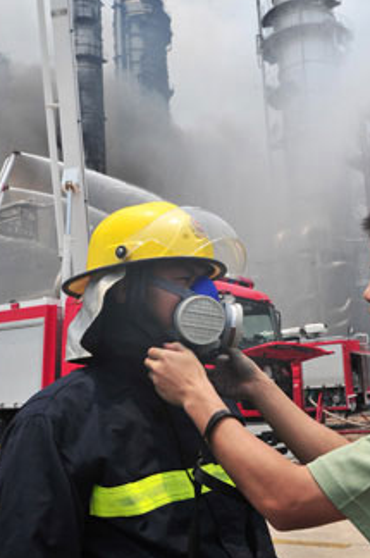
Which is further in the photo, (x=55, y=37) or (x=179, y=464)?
(x=55, y=37)

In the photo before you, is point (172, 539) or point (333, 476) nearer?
point (333, 476)

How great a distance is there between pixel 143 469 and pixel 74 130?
11712 millimetres

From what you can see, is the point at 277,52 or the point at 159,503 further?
the point at 277,52

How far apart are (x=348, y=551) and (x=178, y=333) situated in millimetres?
5394

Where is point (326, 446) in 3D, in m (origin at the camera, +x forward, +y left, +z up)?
(1.73, -0.35, -0.42)

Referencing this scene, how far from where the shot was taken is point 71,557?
1.49 meters

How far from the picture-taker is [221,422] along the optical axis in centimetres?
140

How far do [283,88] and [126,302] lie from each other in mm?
43823

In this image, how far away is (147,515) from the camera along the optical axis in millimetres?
1530

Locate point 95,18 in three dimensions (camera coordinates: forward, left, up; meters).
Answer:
(52.66, 6.70, 19.57)

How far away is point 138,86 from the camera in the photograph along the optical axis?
6050 centimetres

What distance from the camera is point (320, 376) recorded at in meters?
18.8

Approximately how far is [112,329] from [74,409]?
9.4 inches

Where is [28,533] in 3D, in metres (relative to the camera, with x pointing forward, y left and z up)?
(1.48, 0.33, -0.54)

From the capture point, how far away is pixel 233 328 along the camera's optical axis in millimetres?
1721

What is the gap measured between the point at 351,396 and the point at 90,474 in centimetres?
1775

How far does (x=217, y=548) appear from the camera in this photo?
5.27 ft

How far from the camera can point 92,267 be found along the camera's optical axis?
189 centimetres

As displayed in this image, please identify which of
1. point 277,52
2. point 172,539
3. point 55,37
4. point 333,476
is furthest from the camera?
point 277,52

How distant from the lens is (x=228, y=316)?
173cm

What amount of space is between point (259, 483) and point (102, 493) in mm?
405

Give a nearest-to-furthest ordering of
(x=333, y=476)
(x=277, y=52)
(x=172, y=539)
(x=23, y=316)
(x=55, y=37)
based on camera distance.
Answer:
(x=333, y=476) → (x=172, y=539) → (x=23, y=316) → (x=55, y=37) → (x=277, y=52)
